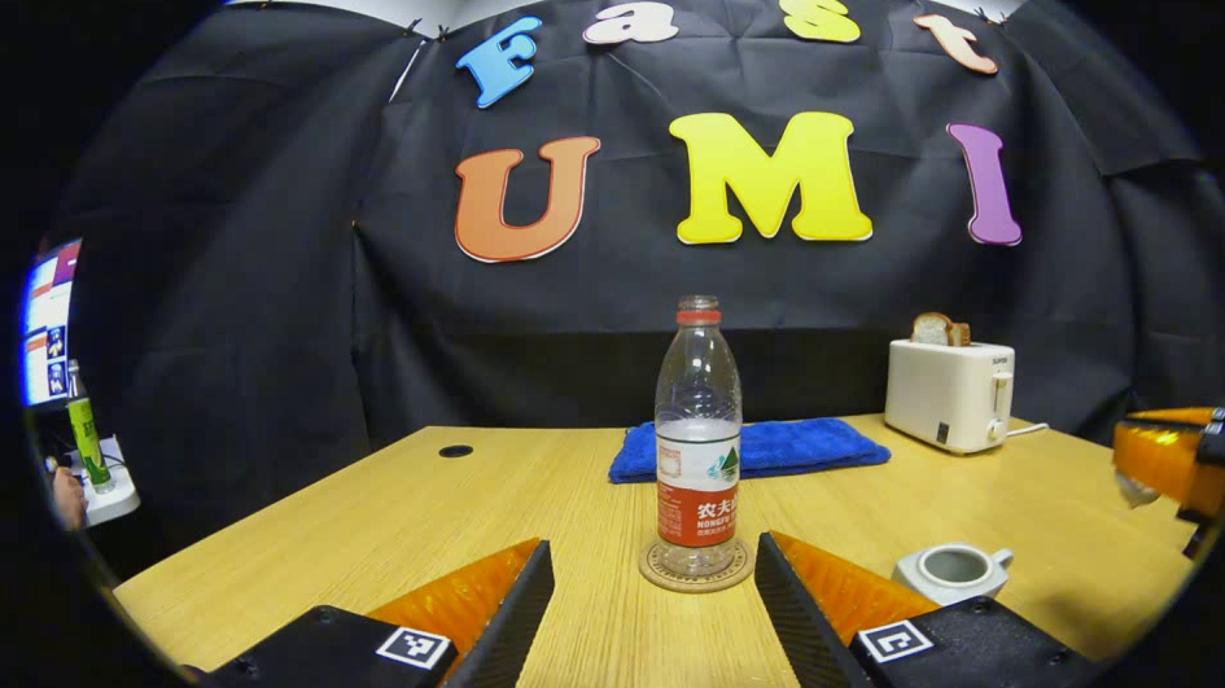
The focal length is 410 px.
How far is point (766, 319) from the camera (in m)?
0.637
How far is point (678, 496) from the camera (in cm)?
25.6
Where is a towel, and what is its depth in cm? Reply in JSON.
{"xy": [791, 447], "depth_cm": 46.7}
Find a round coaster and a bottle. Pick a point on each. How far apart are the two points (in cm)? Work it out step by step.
Round coaster: at (687, 583), depth ≈ 24.7 cm
Bottle: at (698, 386), depth ≈ 24.9 cm
Offset across the image ≈ 15.2 cm
Depth offset = 24.9 − 24.7 = 0.2 cm
Total distance = √(offset across the image² + depth offset²) = √(15.2² + 0.2²) = 15.2 cm
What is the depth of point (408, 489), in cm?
38.5
